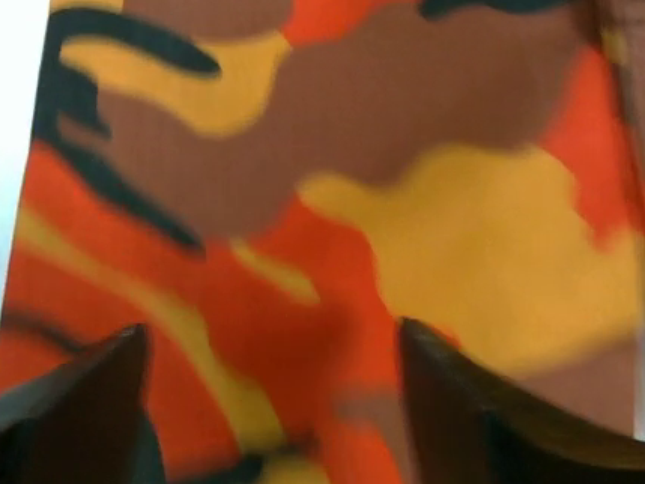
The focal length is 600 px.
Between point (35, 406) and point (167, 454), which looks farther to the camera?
point (167, 454)

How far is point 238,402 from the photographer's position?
0.17 m

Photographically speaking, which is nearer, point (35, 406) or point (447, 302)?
point (35, 406)

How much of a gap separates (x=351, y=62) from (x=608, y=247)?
9.7 cm

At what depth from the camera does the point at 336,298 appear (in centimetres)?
17.8

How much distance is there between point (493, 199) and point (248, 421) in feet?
0.33

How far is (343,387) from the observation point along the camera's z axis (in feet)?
0.58

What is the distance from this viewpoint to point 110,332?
172mm

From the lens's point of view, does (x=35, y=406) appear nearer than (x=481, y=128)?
Yes

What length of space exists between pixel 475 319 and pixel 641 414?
2.32 inches

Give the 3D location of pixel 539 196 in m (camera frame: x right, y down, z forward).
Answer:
(0.066, -0.014, 0.184)

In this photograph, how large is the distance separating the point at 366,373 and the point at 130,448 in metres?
0.07

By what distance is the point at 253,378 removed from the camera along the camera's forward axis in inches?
6.86

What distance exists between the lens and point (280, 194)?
0.18 metres

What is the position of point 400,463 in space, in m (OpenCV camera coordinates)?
(0.023, 0.066, 0.177)

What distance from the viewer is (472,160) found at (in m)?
0.18

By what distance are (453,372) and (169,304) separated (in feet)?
0.31

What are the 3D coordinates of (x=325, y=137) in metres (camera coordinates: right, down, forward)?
(0.001, -0.032, 0.183)

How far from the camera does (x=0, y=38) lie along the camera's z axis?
0.583 feet

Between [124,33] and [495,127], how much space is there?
0.12m

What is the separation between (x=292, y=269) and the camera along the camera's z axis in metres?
0.18
